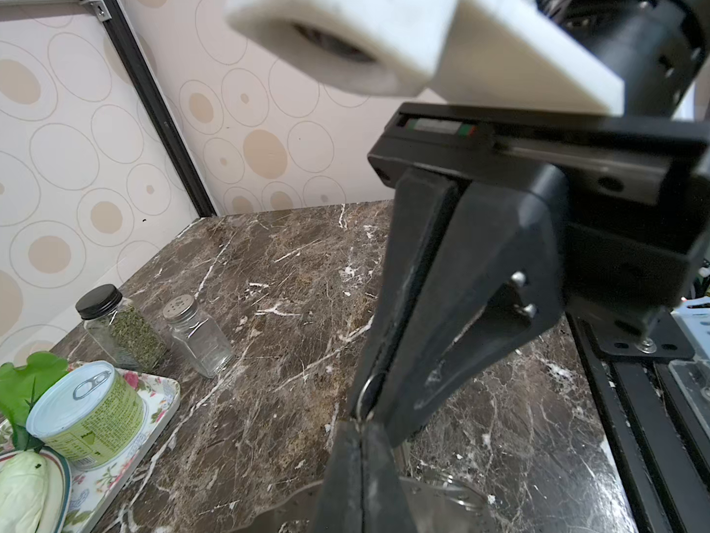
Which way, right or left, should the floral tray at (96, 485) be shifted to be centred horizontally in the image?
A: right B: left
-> A
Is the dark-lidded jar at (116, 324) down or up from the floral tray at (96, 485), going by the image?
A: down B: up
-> B
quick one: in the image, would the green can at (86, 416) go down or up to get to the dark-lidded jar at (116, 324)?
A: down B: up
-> B
